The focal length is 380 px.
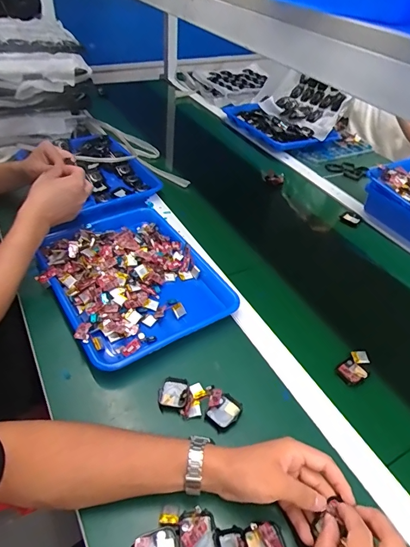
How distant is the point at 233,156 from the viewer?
150.0cm

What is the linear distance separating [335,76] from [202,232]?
1.918 feet

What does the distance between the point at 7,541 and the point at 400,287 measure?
1288 mm

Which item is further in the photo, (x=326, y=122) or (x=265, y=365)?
(x=326, y=122)

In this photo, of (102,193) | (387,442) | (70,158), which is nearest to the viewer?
(387,442)

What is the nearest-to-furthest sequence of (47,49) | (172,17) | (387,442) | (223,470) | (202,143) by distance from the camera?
(223,470)
(387,442)
(47,49)
(172,17)
(202,143)

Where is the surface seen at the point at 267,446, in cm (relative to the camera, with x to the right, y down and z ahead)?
(6.6, 18.3, 39.9)

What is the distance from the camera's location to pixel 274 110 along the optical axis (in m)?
1.199

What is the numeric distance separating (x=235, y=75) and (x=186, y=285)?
1.087 m

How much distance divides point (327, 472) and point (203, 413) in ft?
0.537

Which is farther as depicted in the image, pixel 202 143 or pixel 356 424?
pixel 202 143

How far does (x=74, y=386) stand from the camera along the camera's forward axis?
20.16 inches

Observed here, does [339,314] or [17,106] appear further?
[339,314]

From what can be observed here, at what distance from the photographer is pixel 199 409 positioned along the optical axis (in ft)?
1.607

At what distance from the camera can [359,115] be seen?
127.0cm

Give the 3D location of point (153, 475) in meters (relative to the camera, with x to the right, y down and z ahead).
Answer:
(-0.053, 0.207, 0.387)

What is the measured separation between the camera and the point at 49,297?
61.0cm

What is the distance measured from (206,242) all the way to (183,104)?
71.0 cm

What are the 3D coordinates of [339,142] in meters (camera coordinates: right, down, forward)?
(0.390, -0.380, 1.094)

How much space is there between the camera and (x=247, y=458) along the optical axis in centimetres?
39.2

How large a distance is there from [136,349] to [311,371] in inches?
10.33

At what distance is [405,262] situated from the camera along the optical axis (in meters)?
0.822

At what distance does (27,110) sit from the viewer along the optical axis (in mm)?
905
